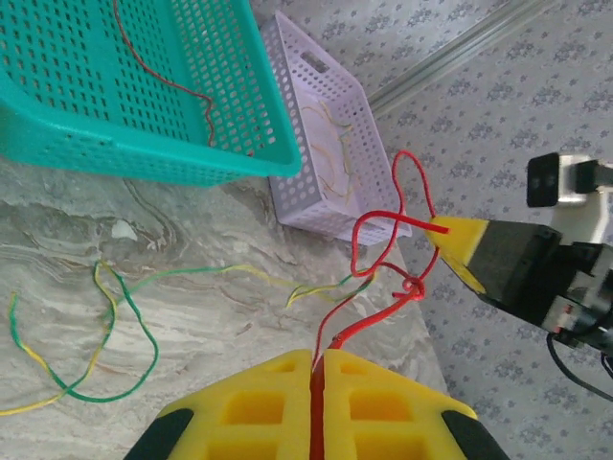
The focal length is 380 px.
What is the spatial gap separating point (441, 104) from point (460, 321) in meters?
0.476

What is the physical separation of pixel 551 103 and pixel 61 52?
0.785 meters

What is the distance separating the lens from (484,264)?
257mm

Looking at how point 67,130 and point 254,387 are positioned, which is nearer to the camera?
point 254,387

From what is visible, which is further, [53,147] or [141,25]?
[141,25]

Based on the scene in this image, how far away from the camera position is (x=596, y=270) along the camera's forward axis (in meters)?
0.233

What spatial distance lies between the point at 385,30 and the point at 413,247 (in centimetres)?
45.5

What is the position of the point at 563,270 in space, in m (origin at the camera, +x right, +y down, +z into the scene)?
(0.166, 0.026, 0.245)

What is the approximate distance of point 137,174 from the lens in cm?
33.2

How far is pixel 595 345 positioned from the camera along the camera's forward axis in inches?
10.65

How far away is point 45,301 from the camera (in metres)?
0.253

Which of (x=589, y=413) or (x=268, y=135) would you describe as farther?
(x=589, y=413)

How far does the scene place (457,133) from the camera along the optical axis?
2.674 feet

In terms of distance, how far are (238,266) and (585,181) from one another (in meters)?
0.316

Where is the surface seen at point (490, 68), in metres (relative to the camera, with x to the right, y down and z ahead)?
(0.379, -0.341, 0.784)

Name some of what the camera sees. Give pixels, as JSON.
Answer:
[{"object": "green cable", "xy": [155, 352]}, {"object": "small knot", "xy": [412, 286]}, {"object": "thin yellow strand", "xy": [332, 166]}, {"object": "yellow cable", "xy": [264, 277]}, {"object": "red cable", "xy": [378, 316]}]

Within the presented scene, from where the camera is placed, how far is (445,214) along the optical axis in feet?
2.666

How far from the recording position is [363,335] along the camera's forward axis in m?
0.546
